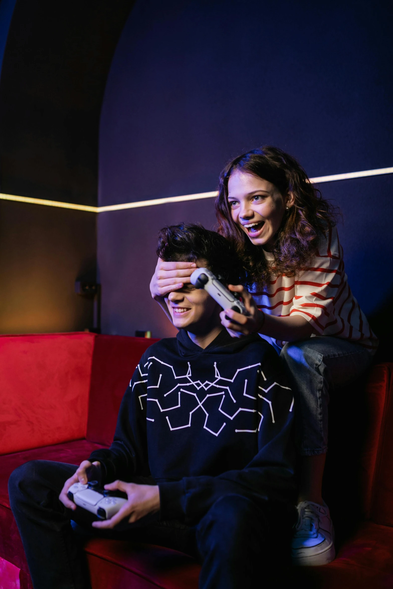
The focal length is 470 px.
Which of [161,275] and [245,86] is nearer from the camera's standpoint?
[161,275]

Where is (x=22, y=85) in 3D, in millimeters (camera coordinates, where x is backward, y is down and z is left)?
(-2521, -1112, 924)

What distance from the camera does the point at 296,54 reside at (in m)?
2.09

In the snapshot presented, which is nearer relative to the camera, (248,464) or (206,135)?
(248,464)

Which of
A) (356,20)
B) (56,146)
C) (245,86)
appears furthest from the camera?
(56,146)

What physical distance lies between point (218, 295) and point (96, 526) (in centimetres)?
53

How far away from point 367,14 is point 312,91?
0.34m

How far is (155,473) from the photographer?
1250mm

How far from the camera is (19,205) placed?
8.39ft

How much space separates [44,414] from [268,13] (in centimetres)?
206

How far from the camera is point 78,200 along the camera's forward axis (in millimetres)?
2848

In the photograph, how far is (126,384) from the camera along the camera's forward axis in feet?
6.40

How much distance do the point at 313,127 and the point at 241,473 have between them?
61.3 inches

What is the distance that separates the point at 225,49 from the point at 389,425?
191 cm

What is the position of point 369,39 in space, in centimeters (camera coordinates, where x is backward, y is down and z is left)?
(-188, -101, -69)

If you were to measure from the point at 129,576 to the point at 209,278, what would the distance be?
0.73m

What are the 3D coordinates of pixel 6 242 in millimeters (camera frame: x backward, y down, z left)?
(-2520, -278, 1010)

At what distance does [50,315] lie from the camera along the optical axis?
274 centimetres

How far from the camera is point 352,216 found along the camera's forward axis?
1.95 metres

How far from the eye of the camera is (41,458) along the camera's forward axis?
1835 mm

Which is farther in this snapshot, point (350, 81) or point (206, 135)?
point (206, 135)

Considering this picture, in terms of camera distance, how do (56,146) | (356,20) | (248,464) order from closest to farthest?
1. (248,464)
2. (356,20)
3. (56,146)

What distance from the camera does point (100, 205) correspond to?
2947 millimetres
